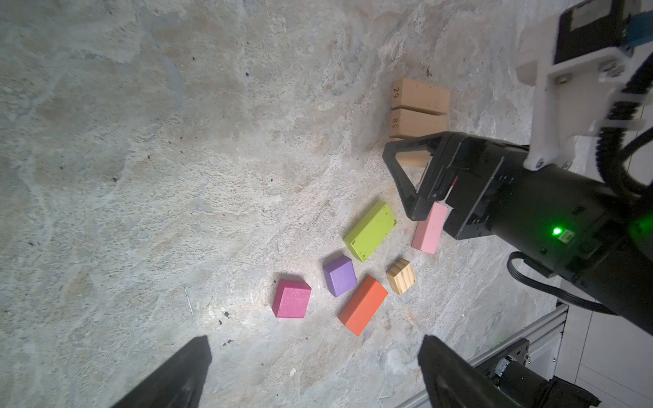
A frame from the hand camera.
If the pink block at column 429, row 228 were shoved sideways into the magenta cube at column 293, row 291, which side of the pink block at column 429, row 228 would take the hit, left or right, as the camera sees it?
left
Which way should I push the magenta cube at column 293, row 291 to get it farther from the pink block at column 429, row 228: right or left, from the camera's view?
left
If the image is revealed gradually from the bottom up, which of the green block at column 372, row 228 or the magenta cube at column 293, row 291 appears last?
the green block
To make more packing room between the gripper and the green block at column 372, row 228, which direction should the green block at column 372, row 228 be pushed, as seen from the camera, right or left?
right
